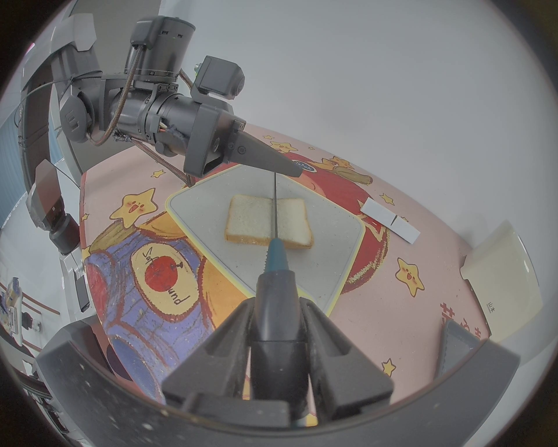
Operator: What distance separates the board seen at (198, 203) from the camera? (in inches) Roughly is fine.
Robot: 8
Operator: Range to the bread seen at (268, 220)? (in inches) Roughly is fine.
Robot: 7
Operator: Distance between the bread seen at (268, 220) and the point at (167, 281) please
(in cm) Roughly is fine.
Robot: 13
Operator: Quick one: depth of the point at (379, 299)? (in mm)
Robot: 148
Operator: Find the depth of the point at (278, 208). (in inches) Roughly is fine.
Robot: 8
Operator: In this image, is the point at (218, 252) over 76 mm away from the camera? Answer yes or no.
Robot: yes
